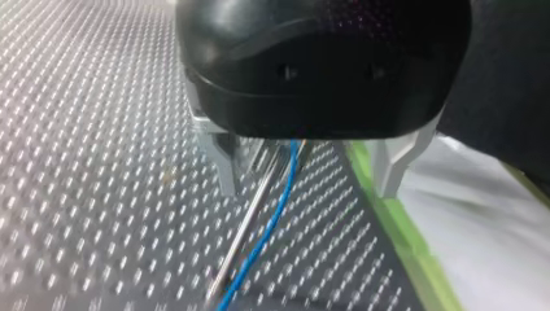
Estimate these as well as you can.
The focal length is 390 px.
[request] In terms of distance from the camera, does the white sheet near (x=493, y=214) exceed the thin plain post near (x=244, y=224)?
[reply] Yep
